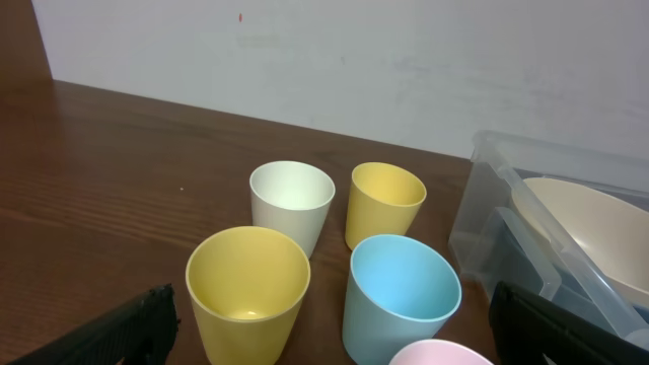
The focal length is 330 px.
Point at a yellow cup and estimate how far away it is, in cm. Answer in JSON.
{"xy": [388, 191], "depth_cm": 35.8}
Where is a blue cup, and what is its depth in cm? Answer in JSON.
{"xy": [404, 289], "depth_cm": 27.1}
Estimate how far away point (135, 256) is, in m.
0.303
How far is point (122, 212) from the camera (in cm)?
34.8
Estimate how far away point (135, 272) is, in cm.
28.8
